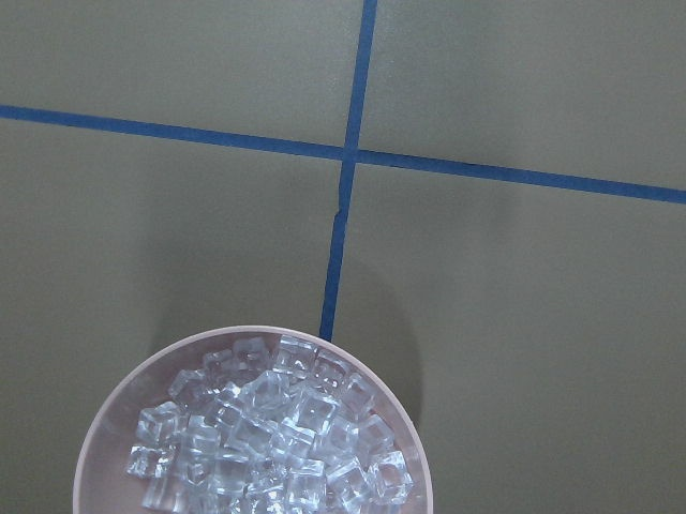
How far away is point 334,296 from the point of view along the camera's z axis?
374mm

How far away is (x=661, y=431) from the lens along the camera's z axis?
36.9cm

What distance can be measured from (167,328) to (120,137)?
0.491 ft

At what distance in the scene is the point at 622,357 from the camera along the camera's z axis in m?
0.370

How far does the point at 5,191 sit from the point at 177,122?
14.2 cm

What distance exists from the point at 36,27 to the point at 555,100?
0.401m

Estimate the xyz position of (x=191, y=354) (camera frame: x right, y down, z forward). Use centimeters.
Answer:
(-9.4, 6.2, 30.6)

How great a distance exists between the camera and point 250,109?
1.237ft

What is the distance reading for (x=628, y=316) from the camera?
37.1 cm

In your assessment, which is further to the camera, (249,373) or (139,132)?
(139,132)

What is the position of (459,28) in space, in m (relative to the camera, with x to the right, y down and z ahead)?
(0.087, -0.173, 0.376)

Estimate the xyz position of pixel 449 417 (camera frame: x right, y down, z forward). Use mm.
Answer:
(79, 121, 371)

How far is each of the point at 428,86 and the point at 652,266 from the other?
0.216 meters

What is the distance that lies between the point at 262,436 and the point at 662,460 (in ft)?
0.979

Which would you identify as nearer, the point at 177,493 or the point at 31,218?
the point at 177,493

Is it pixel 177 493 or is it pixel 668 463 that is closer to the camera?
pixel 177 493

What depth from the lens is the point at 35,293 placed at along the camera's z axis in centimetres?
37.7

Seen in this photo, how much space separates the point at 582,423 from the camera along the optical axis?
37.0 cm

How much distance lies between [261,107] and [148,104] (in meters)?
0.086

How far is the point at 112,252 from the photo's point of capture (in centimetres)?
37.6

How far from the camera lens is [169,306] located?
0.375 meters
